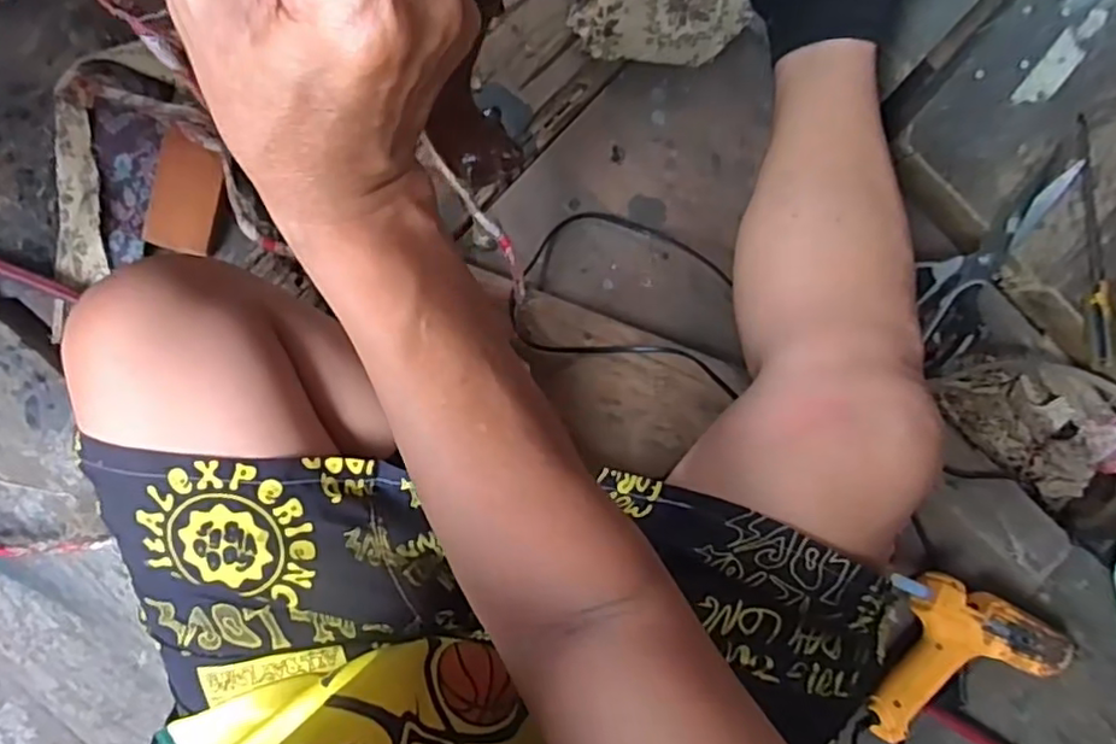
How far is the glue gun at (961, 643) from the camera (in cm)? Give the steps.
Edge pixels: (870, 732), (1073, 646)
Real size ~ 19.7 cm
Apparent size = sqrt((1073 - 870)**2 + (732 - 646)**2) = 220 px
Focal length ~ 720 px
Depth = focal length * real size / apparent size = 720 * 19.7 / 220 = 64.5 cm
